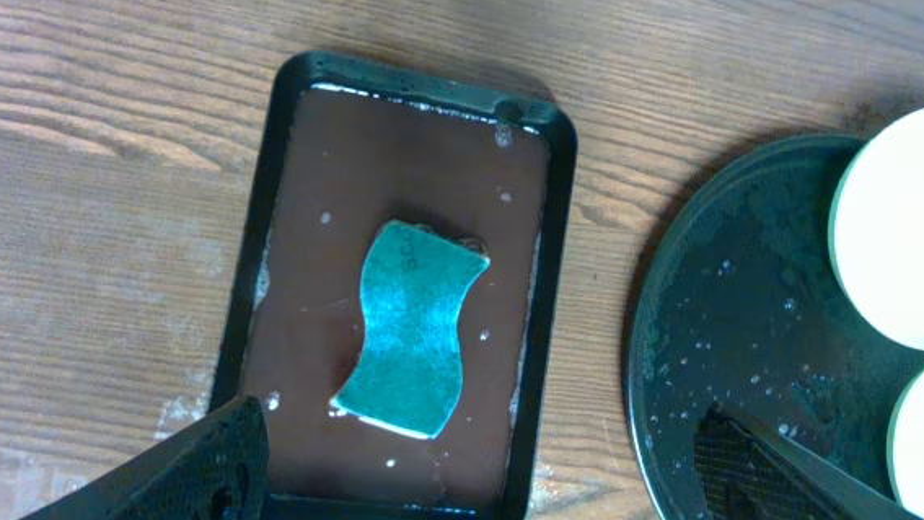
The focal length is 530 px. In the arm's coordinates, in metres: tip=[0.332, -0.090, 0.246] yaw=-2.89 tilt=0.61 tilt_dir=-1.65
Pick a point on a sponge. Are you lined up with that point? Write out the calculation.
Sponge: at (401, 392)
Spot straight below the gripper: (394, 340)
Gap right in the image ~ 0.006 m
Gap up in the image ~ -0.030 m
Image right, in the arm's axes = (cos(yaw), sin(yaw)) = (cos(-2.89), sin(-2.89)) = (-0.969, -0.249)
Image up, in the arm's axes = (-sin(yaw), cos(yaw)) = (0.249, -0.969)
Move = gap right * image right + gap up * image up = 0.006 * (-0.969, -0.249) + (-0.030) * (0.249, -0.969) = (-0.013, 0.028) m
New position = tip + move = (0.332, -0.090) + (-0.013, 0.028) = (0.319, -0.062) m
Length of the move = sqrt((-0.013)**2 + 0.028**2) = 0.031 m
Lined up (within 0.02 m)? 0.031 >= 0.02, so no
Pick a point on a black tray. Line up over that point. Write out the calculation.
Black tray: at (346, 74)
Spot straight below the gripper: (394, 340)
Gap right in the image ~ -0.034 m
Gap up in the image ~ 0.168 m
Image right, in the arm's axes = (cos(yaw), sin(yaw)) = (cos(-2.89), sin(-2.89)) = (-0.969, -0.249)
Image up, in the arm's axes = (-sin(yaw), cos(yaw)) = (0.249, -0.969)
Move = gap right * image right + gap up * image up = -0.034 * (-0.969, -0.249) + 0.168 * (0.249, -0.969) = (0.075, -0.154) m
New position = tip + move = (0.332, -0.090) + (0.075, -0.154) = (0.407, -0.244) m
Length of the move = sqrt(0.075**2 + (-0.154)**2) = 0.171 m
Lined up to begin with (within 0.02 m)? 0.171 >= 0.02, so no
